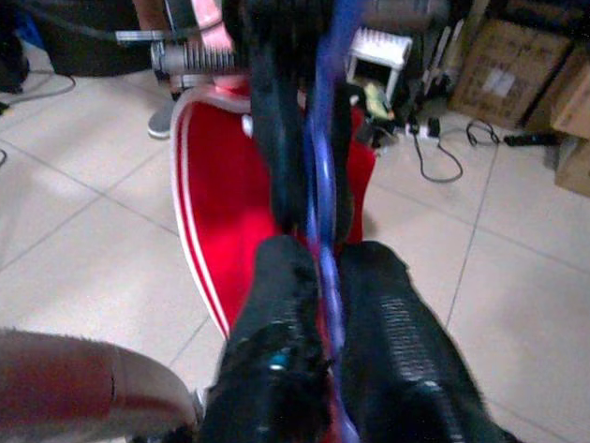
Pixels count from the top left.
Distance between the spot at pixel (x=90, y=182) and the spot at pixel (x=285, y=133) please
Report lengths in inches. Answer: About 50.5 inches.
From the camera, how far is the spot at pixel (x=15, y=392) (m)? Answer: About 0.253 metres.
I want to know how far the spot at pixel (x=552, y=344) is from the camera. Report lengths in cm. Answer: About 93.5 centimetres.
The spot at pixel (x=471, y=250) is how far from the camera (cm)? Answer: About 109.5 centimetres.
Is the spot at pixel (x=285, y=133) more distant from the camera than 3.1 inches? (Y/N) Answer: Y.
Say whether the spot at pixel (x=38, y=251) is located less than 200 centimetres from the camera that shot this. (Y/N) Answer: Y.
